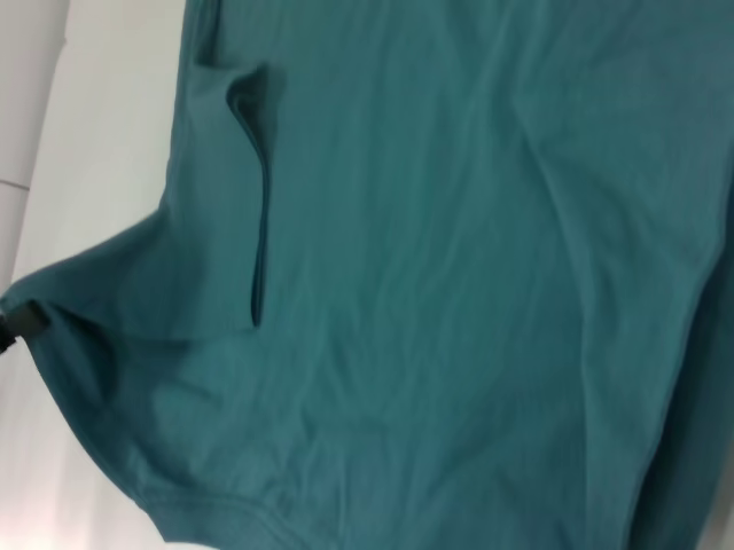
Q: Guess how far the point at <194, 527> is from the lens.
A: 401 mm
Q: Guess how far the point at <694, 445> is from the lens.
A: 222 mm
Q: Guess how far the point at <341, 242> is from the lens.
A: 355 mm
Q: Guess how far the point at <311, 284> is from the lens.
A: 367 mm
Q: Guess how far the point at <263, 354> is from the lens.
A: 390 mm
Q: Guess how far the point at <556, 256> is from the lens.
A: 261 mm
